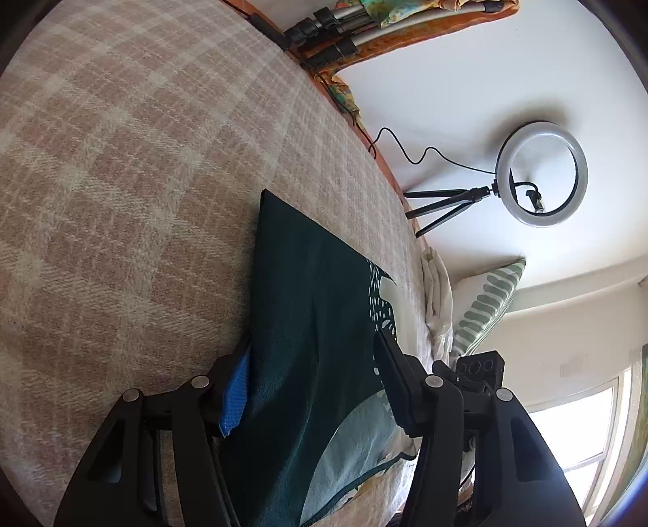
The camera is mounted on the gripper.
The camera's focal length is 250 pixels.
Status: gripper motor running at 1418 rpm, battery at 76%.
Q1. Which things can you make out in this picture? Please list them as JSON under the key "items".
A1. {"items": ["black gripper", "dark green fabric", "plaid cloth surface", "ring light on a tripod", "striped pillow", "black cable", "window"]}

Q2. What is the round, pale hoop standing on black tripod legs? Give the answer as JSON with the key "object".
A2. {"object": "ring light"}

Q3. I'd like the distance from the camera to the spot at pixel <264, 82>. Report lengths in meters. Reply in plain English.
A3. Looks like 0.167 m.

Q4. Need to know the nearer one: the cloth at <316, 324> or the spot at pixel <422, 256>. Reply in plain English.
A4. The cloth at <316, 324> sits closer.

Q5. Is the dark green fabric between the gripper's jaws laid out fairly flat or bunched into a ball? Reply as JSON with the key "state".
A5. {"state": "laid out fairly flat"}

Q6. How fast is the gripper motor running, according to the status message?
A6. The gripper motor is running at 1418 rpm.

